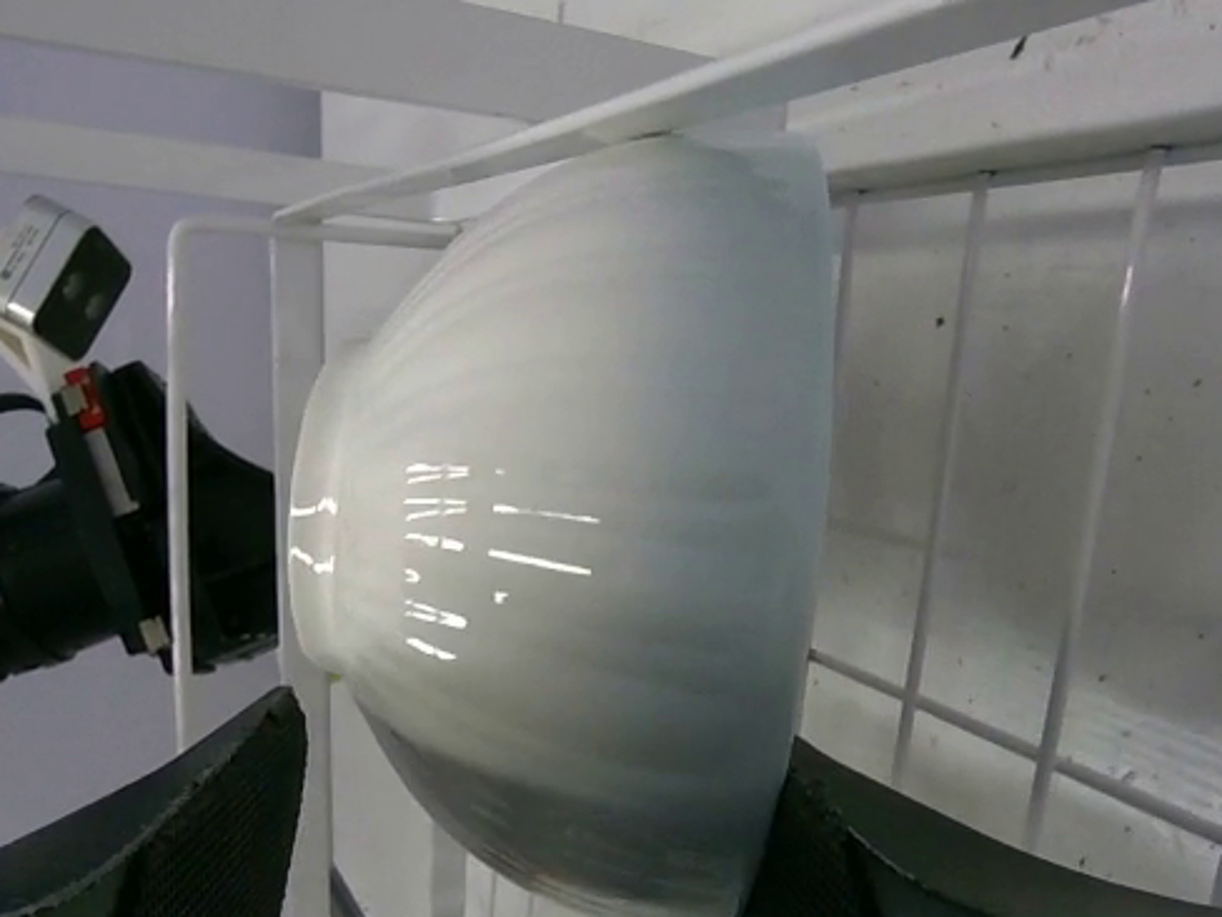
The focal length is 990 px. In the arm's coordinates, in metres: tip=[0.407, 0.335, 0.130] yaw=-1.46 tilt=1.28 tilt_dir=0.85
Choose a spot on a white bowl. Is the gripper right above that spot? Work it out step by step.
White bowl: at (567, 504)
Going straight down, the gripper lands at: (1030, 637)
Error right in the picture: about 0.036 m (measured parallel to the ground, though from here the point appears left of the landing spot)
Error up in the picture: about 0.029 m
Picture right, in the arm's axes = (cos(yaw), sin(yaw)) = (cos(-1.46), sin(-1.46)) = (0.111, -0.994)
Picture up, in the arm's axes = (-sin(yaw), cos(yaw)) = (0.994, 0.111)
Move = error right * picture right + error up * picture up = 0.036 * (0.111, -0.994) + 0.029 * (0.994, 0.111) = (0.033, -0.033) m
Goal = tip + move = (0.407, 0.335) + (0.033, -0.033) = (0.440, 0.302) m
Distance to move = sqrt(0.033^2 + (-0.033)^2) = 0.047 m
Lined up (within 0.02 m)? 0.047 >= 0.02, so no
